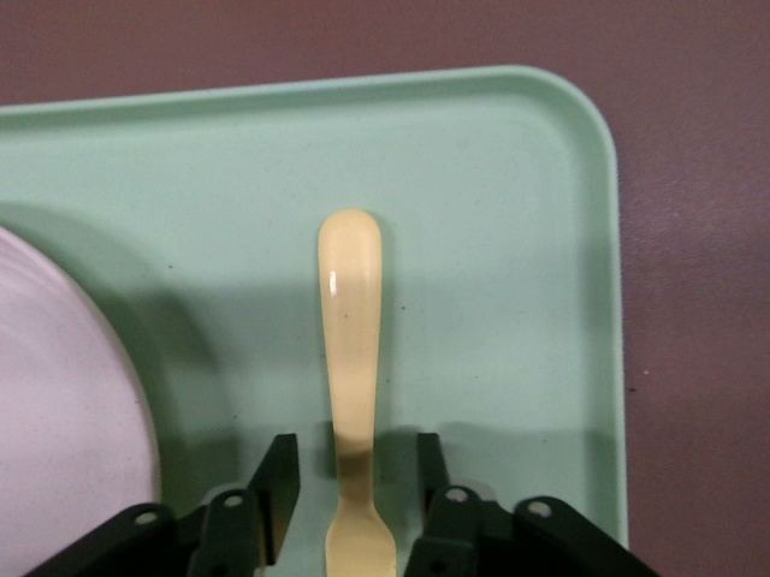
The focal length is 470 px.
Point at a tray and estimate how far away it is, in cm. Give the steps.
Pixel: (183, 204)
Edge pixels: (298, 83), (334, 507)
Apparent size = √((334 − 298)² + (507 − 83)²) = 426 px
Real size ≈ 14.9 cm
Distance from the camera = focal length × real size ÷ apparent size = 470 × 14.9 ÷ 426 = 16.4 cm
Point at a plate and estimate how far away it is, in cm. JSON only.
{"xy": [78, 462], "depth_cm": 17.1}
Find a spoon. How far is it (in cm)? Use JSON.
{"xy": [359, 540], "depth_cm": 15.9}
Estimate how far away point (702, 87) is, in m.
0.16
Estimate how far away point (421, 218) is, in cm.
16.3
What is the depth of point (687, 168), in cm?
15.9
